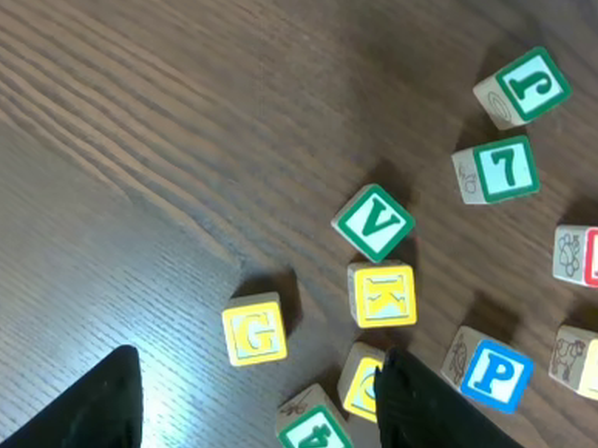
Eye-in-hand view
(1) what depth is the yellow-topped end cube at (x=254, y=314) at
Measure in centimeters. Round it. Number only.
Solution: 26
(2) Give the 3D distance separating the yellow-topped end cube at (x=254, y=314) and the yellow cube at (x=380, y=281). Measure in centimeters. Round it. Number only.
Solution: 7
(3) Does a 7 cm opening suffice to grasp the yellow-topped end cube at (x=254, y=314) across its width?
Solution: Yes.
